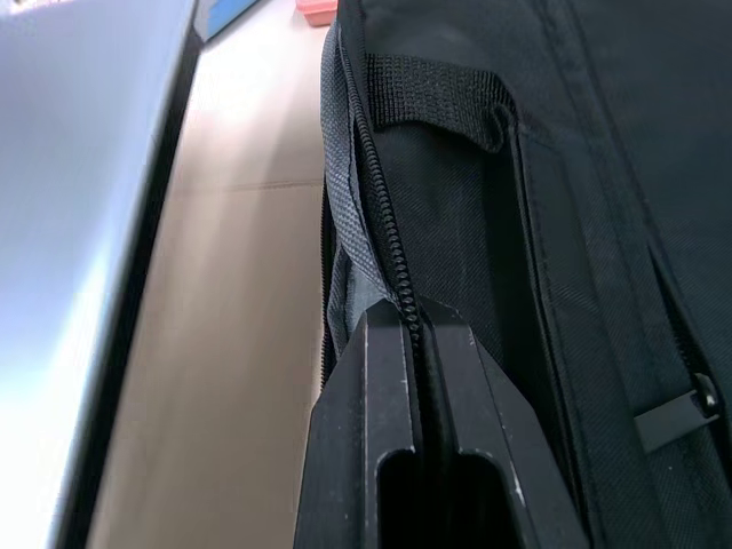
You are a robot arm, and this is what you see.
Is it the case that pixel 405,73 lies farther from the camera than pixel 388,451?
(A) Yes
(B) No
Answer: A
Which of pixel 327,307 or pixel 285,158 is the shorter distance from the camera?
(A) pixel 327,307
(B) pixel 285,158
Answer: A
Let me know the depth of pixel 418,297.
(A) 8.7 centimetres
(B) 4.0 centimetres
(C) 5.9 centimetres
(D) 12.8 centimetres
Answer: A
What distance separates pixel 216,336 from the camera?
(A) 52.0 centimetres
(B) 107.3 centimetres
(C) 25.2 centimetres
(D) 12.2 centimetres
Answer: C
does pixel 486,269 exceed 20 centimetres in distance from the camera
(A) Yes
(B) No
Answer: B
